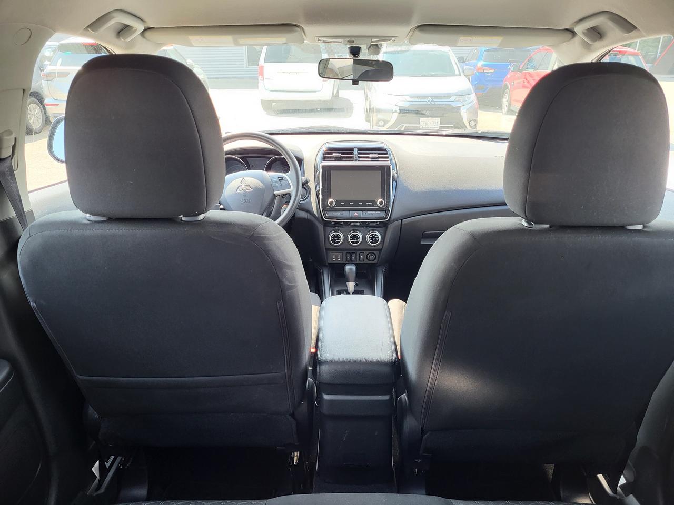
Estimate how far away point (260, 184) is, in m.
1.639
